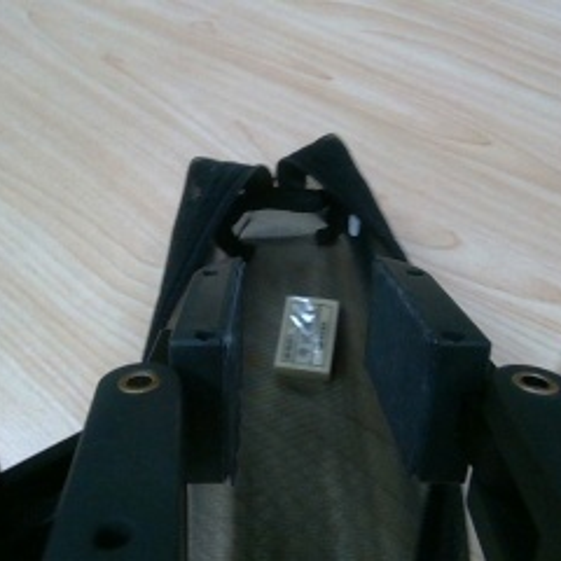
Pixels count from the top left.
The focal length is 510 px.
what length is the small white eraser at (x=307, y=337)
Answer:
3.3 centimeters
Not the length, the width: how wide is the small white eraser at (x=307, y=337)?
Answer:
2.1 centimeters
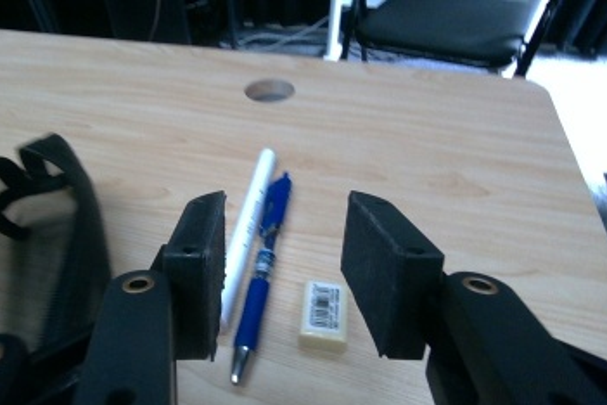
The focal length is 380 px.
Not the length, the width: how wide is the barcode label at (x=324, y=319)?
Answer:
1.4 centimeters
